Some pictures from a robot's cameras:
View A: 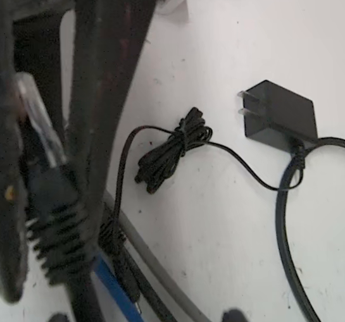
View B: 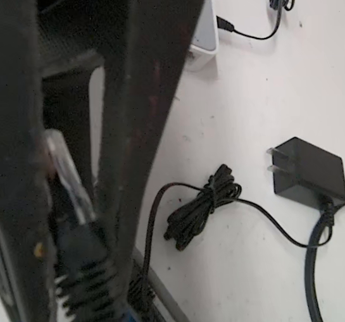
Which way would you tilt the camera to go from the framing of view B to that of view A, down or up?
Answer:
Down
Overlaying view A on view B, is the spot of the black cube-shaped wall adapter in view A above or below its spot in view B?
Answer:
Above
